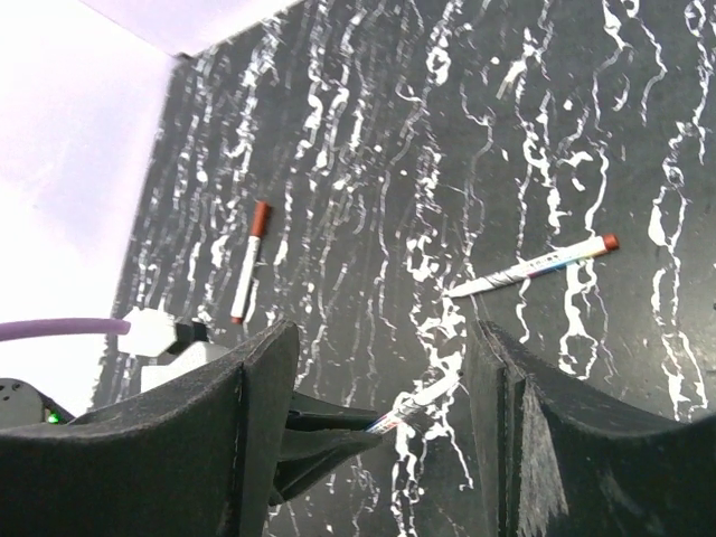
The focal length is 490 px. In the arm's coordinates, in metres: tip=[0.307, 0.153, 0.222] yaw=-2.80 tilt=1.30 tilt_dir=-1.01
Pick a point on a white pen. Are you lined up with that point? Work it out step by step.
White pen: pixel (600, 245)
Where the gripper would land if lowered vertically: (588, 388)
Error right in the image ~ 0.023 m
Error up in the image ~ 0.089 m
Image right, in the arm's axes = (cos(yaw), sin(yaw)) = (cos(-2.80), sin(-2.80)) = (-0.942, -0.335)
Image up, in the arm's axes = (-sin(yaw), cos(yaw)) = (0.335, -0.942)
Move = error right * image right + error up * image up = 0.023 * (-0.942, -0.335) + 0.089 * (0.335, -0.942) = (0.008, -0.092) m
Target = tip + move = (0.307, 0.153) + (0.008, -0.092) = (0.315, 0.061) m
Length of the move = sqrt(0.008**2 + (-0.092)**2) = 0.092 m
Lined up (within 0.02 m)? 0.092 >= 0.02, so no
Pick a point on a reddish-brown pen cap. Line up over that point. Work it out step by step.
Reddish-brown pen cap: pixel (257, 232)
Where the gripper would land if lowered vertically: (588, 388)
Error right in the image ~ -0.340 m
Error up in the image ~ 0.198 m
Image right, in the arm's axes = (cos(yaw), sin(yaw)) = (cos(-2.80), sin(-2.80)) = (-0.942, -0.335)
Image up, in the arm's axes = (-sin(yaw), cos(yaw)) = (0.335, -0.942)
Move = error right * image right + error up * image up = -0.340 * (-0.942, -0.335) + 0.198 * (0.335, -0.942) = (0.387, -0.073) m
Target = tip + move = (0.307, 0.153) + (0.387, -0.073) = (0.694, 0.080) m
Length of the move = sqrt(0.387**2 + (-0.073)**2) = 0.394 m
Already lined up (within 0.02 m)? 0.394 >= 0.02, so no
